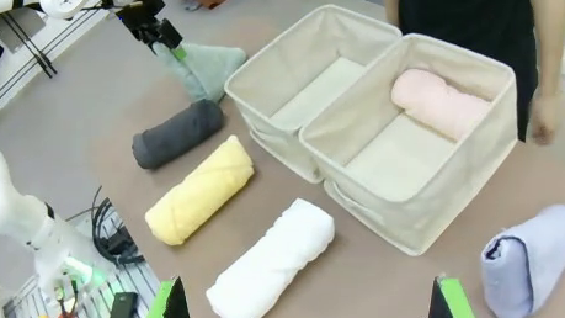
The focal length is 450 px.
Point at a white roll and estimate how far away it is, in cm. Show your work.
Location: (248, 287)
Opposite edges: (220, 316), (324, 212)
Size in the image = sqrt((324 - 220)**2 + (316 - 212)**2) = 147 px
Physical size ~ 21.5 cm
Depth = focal length * physical size / size in the image = 450 * 21.5 / 147 = 65.8 cm
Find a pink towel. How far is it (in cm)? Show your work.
Location: (424, 95)
Opposite edges: (426, 125), (447, 84)
Size in the image = sqrt((447 - 426)**2 + (125 - 84)**2) = 46 px
Physical size ~ 7.6 cm
Depth = focal length * physical size / size in the image = 450 * 7.6 / 46 = 74.3 cm
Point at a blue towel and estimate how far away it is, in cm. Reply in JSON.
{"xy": [524, 261], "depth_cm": 43.4}
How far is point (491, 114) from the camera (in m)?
0.572
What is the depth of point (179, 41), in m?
0.857
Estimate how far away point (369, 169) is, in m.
0.754
